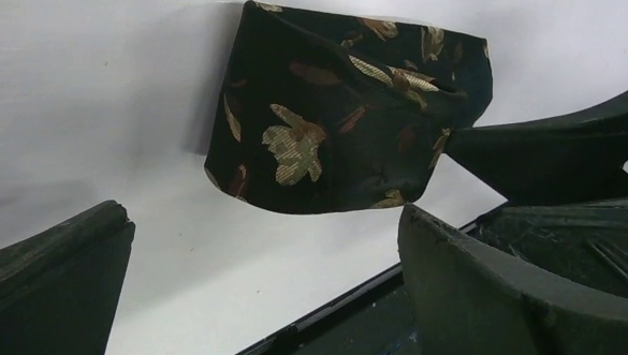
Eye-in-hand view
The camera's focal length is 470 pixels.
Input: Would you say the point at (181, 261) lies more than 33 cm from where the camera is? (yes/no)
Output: No.
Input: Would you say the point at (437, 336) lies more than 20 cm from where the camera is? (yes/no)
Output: No.
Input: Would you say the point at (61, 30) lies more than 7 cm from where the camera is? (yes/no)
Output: Yes.
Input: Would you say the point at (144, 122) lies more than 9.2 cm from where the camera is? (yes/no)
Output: Yes.
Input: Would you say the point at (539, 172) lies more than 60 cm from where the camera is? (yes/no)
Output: No.
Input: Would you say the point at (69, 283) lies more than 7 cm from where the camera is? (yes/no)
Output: Yes.
